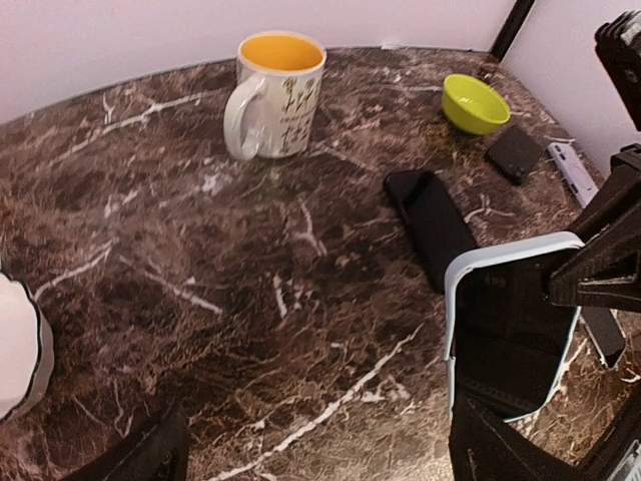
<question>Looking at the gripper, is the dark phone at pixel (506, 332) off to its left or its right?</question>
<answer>right</answer>
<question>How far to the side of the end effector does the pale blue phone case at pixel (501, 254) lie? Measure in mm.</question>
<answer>right 79 mm</answer>
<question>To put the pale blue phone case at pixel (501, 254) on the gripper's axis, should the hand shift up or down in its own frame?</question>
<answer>up</answer>
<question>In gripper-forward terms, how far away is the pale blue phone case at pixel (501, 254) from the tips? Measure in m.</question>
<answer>0.057 m</answer>
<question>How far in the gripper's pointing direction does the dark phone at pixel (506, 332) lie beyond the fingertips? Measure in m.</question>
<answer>0.059 m</answer>
